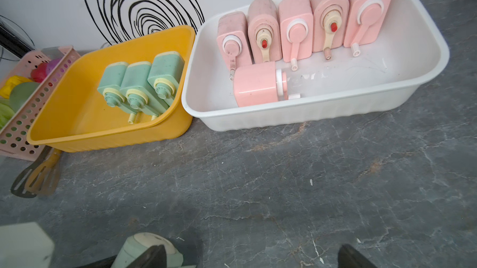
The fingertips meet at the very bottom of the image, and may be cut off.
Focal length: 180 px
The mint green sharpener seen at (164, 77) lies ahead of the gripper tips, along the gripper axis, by twenty-eight centimetres.
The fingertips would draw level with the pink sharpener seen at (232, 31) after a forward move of thirty-one centimetres.
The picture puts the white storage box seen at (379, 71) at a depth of thirty centimetres.
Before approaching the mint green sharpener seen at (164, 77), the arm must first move sixteen centimetres to the left and six centimetres up.
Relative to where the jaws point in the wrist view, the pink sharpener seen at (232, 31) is thirteen centimetres up.
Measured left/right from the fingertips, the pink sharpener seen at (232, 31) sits four centimetres to the left.
